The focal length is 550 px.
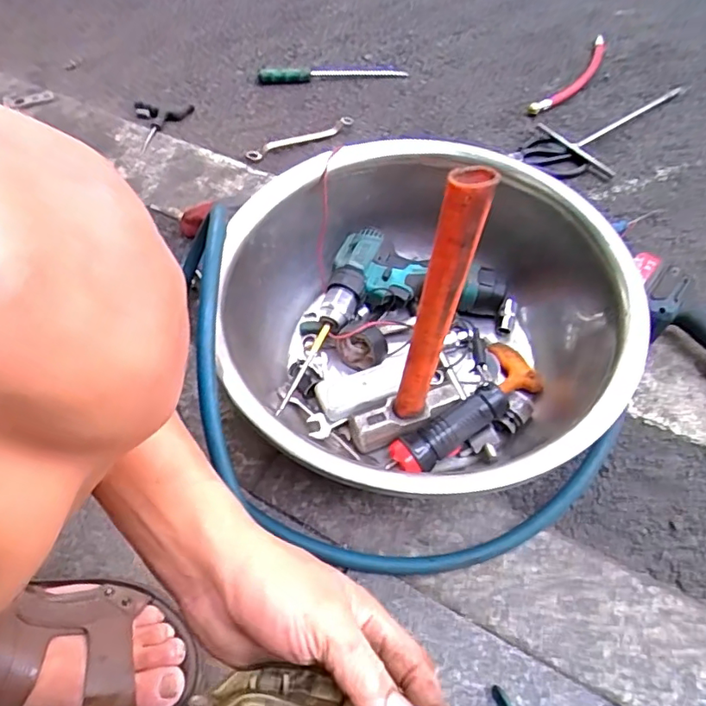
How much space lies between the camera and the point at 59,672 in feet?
1.330

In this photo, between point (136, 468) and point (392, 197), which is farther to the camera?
point (392, 197)

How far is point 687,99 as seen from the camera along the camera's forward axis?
0.967 meters

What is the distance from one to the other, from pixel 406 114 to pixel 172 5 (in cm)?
61.1

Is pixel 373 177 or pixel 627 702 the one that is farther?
pixel 373 177

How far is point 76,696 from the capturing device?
0.404 m

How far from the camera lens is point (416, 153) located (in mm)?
653

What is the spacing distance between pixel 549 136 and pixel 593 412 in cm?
59.2

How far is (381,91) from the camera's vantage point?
961 millimetres

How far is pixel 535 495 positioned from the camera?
22.30 inches

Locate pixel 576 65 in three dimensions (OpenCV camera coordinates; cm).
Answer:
(39.8, -51.1, 98.1)

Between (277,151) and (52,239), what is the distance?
2.587 feet

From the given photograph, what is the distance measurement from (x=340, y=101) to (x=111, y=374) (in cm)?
91.6

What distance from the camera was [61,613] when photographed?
43.3cm

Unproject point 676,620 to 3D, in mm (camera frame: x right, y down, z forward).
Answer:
(294, 243, 502)

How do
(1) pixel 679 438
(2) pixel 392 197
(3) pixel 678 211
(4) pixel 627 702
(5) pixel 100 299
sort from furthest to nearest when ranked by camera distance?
(3) pixel 678 211
(2) pixel 392 197
(1) pixel 679 438
(4) pixel 627 702
(5) pixel 100 299

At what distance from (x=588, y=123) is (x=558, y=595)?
730 millimetres

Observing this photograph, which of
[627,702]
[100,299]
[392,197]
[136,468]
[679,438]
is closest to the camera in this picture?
[100,299]

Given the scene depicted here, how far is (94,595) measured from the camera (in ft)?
1.485

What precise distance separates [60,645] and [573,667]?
0.419 meters

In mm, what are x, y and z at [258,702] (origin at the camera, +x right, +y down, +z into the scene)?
(-49, 182, 287)

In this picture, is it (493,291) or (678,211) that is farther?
(678,211)

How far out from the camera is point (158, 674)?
43.3 cm
